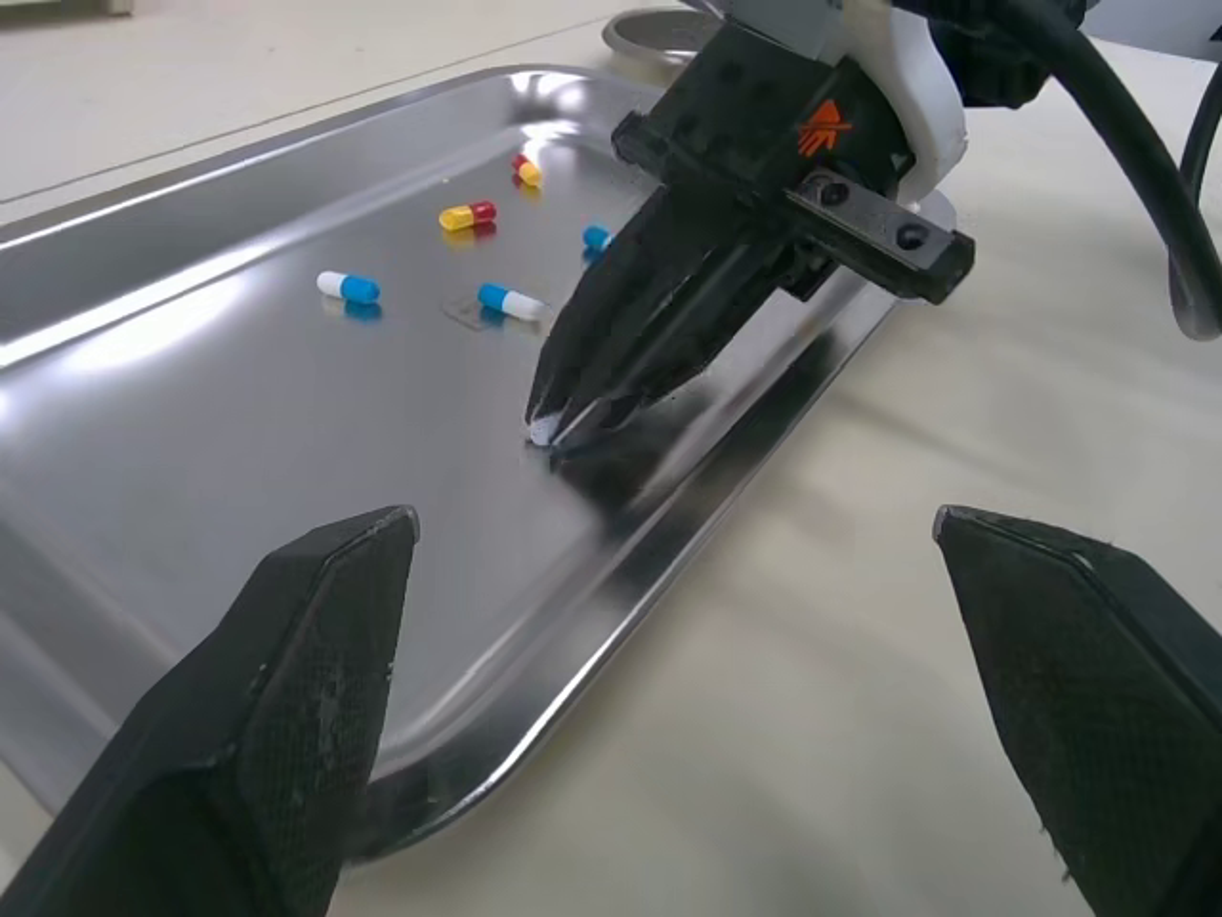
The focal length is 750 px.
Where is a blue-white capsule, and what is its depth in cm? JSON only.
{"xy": [493, 297], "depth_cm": 23.4}
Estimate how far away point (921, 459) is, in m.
0.204
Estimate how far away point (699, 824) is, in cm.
13.0
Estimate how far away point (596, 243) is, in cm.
26.6
